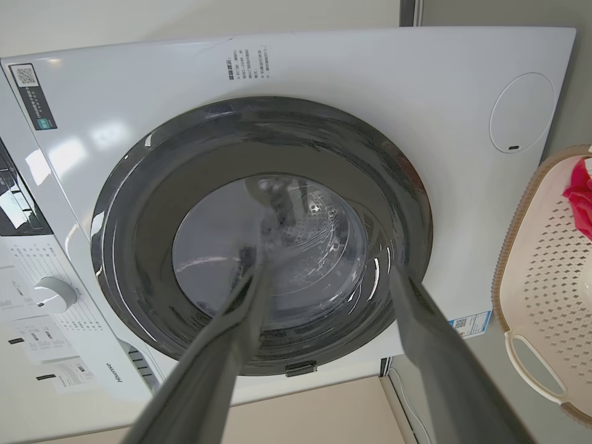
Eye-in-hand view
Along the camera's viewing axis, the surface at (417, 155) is 16.4 inches out.
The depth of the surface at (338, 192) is 16.3 inches.
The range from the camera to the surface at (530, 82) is 14.9 inches.
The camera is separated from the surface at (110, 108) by 14.3 inches.
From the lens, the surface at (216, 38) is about 13.5 inches away.
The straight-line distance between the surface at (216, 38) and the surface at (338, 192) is 9.2 inches.
